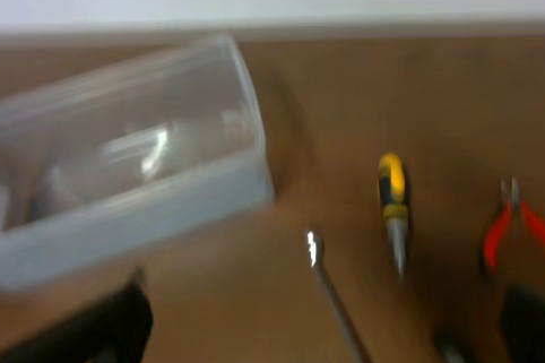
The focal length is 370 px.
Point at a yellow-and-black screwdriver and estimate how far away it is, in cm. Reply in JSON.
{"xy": [391, 174], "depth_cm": 36.9}
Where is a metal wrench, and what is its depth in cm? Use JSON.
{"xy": [314, 242], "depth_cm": 36.9}
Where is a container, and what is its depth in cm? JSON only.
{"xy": [118, 155], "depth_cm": 47.4}
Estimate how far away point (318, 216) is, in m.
0.39
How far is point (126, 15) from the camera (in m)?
0.61
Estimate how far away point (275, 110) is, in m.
0.49
